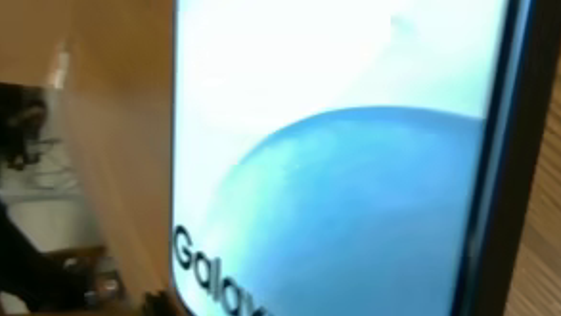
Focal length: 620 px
From this vantage point, how far off is point (161, 142)? Use centimetres.
=> 61.0 centimeters
Which of these is closer to the viewer: point (339, 173) or point (6, 58)?
=> point (339, 173)
Could you estimate how far point (228, 75) is from the camera? Use centimetres.
=> 9.6 centimeters
Tell me how far into the scene point (8, 282) sits, measured from the camera. Use centimetres.
=> 191.1 centimeters
Determine whether point (255, 156) or point (37, 272) is closer to the camera.
=> point (255, 156)
Distance between point (37, 272) and point (6, 58) please
Use centimetres.
=> 132.4 centimeters
